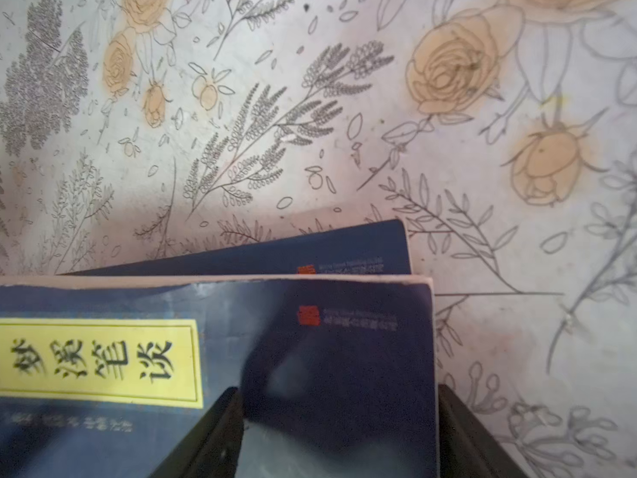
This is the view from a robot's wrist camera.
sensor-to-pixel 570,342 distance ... 7.6 cm
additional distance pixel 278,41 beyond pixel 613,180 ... 4.7 cm
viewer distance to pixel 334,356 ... 8.7 cm
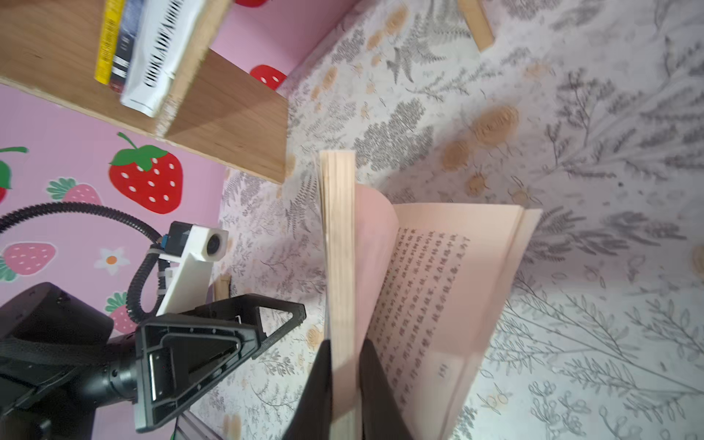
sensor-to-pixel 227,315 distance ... 26.3 cm
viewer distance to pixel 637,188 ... 16.0 cm
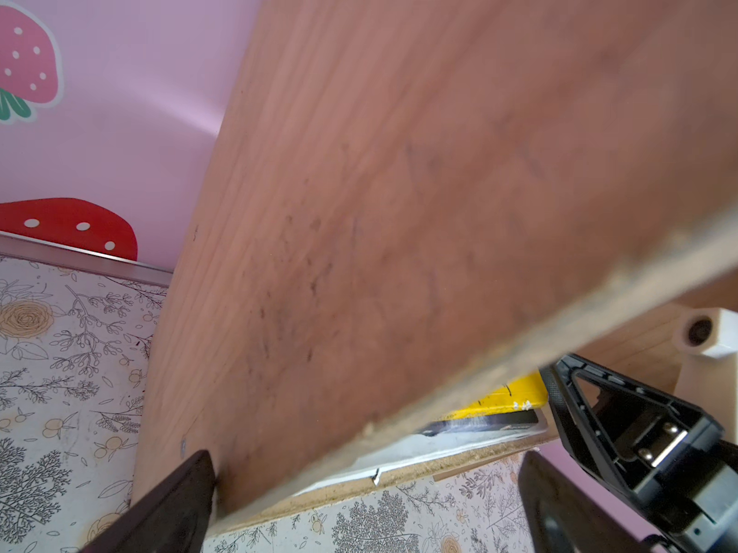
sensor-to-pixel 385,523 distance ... 38.4 cm
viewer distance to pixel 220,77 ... 29.0 cm
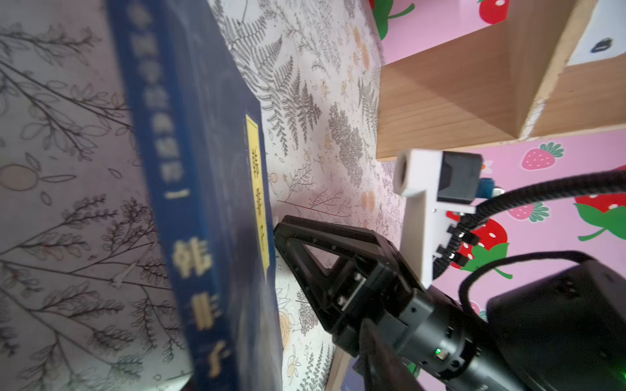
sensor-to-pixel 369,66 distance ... 40.6 cm
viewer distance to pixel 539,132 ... 30.3 cm
